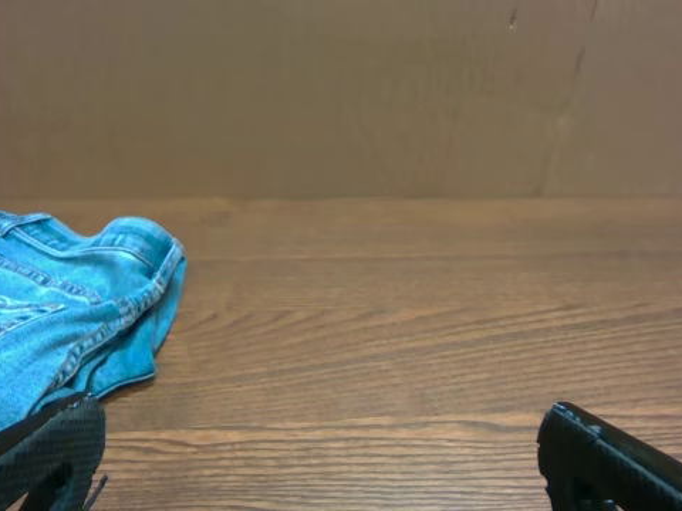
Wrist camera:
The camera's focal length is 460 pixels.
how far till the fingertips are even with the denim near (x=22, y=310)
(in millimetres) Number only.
181

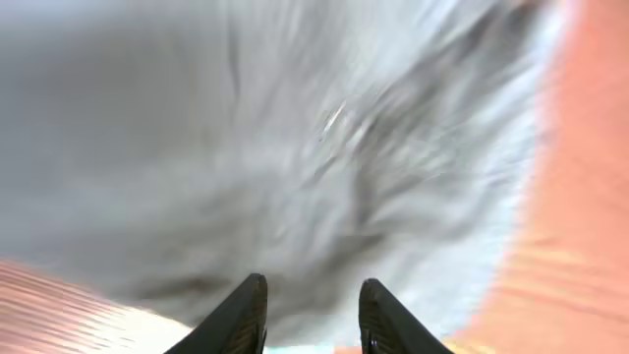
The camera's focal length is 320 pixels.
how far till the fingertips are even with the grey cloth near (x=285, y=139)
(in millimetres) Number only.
146

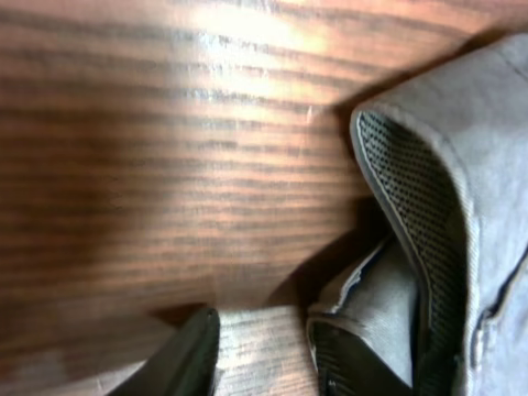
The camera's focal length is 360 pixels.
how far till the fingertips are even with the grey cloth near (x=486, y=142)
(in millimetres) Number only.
28

